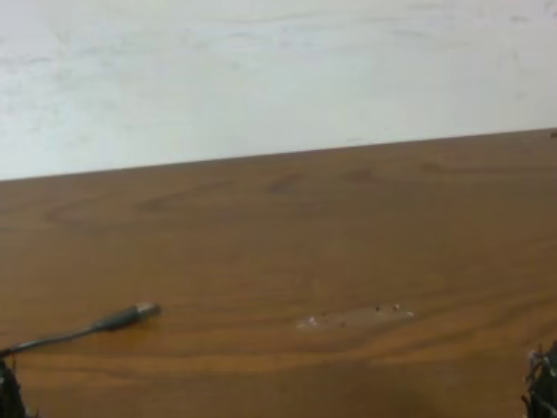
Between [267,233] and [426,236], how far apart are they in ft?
0.455

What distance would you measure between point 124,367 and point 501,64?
0.505 metres

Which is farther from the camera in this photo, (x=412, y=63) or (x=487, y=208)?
(x=412, y=63)

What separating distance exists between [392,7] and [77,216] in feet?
1.306

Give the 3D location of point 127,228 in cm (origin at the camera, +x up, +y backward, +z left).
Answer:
(-1.9, -49.5, 14.9)

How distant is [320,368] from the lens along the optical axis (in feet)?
1.028

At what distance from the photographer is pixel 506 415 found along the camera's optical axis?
270 mm

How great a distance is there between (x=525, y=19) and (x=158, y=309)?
1.586 feet

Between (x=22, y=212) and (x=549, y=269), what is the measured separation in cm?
51.7

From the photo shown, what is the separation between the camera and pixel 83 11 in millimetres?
531

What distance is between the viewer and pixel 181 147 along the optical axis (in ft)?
1.992

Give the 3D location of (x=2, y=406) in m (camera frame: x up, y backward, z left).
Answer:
(-0.035, -0.087, 0.049)

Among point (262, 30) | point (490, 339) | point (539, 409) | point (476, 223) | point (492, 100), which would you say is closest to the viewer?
point (539, 409)

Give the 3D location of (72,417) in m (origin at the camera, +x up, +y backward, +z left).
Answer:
(-0.128, -0.300, 0.126)

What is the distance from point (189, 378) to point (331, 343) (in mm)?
95

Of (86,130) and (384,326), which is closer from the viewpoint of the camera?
(384,326)

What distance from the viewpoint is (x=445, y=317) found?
341 mm

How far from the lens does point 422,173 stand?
1.743ft

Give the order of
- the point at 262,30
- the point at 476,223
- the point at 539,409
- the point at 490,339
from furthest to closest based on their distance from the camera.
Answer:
the point at 262,30 → the point at 476,223 → the point at 490,339 → the point at 539,409

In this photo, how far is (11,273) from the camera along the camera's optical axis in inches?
17.60

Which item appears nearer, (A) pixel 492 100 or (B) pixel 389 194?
(B) pixel 389 194

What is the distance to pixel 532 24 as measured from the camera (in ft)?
1.825

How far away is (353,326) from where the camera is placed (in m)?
0.343
